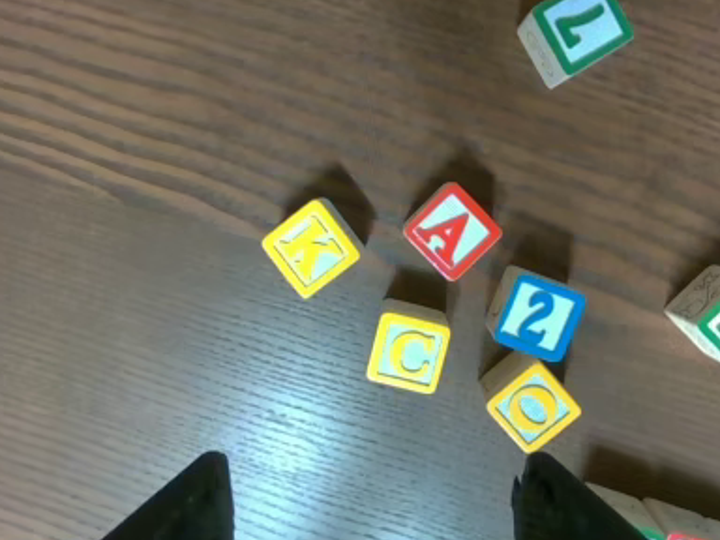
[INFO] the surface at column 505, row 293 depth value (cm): 25
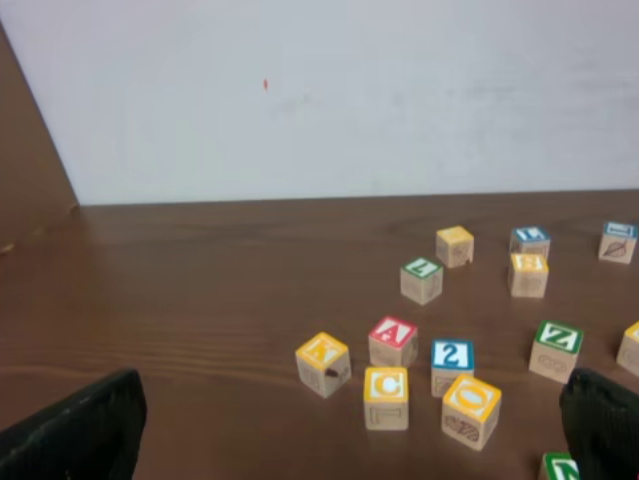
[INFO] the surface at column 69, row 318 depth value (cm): 46
